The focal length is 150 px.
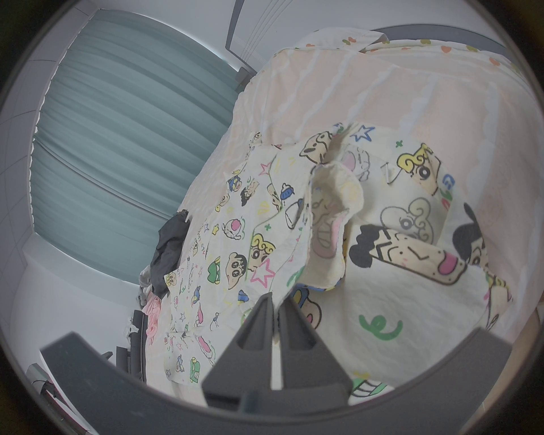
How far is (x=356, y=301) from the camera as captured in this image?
79 mm

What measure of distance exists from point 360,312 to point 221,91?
1741mm

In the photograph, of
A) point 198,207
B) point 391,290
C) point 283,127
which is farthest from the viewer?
point 198,207

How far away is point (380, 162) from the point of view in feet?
0.34

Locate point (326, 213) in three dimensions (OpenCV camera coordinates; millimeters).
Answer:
(41, -3, 106)

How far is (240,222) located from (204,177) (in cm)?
71.9

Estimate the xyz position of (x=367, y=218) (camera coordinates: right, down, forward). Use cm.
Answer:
(7.2, 0.0, 9.8)

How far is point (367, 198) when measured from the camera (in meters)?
0.10

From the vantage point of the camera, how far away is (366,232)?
9.2 centimetres

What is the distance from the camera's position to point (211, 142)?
1.33 metres

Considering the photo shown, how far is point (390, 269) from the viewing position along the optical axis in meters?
0.07

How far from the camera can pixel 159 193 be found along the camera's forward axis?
1.37 metres

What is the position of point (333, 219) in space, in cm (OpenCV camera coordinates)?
(4.4, 0.2, 10.1)

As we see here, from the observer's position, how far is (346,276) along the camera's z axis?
0.303 ft

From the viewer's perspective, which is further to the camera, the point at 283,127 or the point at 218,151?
the point at 218,151

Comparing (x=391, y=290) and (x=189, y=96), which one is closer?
(x=391, y=290)

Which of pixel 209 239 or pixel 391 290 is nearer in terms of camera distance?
pixel 391 290

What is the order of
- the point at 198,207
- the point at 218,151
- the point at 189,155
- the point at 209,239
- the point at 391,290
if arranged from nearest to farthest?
the point at 391,290, the point at 209,239, the point at 198,207, the point at 218,151, the point at 189,155

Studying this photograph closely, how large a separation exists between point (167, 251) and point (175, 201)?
1.29 meters

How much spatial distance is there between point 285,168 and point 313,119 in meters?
0.11

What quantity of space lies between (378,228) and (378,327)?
6.3cm

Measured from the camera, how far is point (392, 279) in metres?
0.07

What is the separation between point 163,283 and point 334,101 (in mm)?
668
